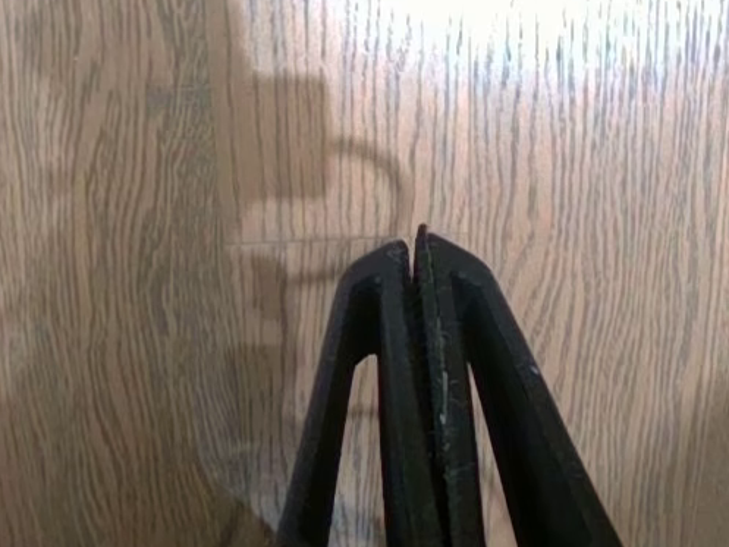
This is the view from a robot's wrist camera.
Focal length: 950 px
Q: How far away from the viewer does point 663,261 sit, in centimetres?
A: 49.3 centimetres
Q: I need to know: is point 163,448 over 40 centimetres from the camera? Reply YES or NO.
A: YES
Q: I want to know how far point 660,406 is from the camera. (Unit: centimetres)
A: 51.9 centimetres
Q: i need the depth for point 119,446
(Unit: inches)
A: 20.3 inches
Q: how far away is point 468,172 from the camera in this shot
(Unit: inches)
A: 18.7 inches
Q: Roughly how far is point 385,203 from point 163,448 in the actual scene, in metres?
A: 0.184 metres
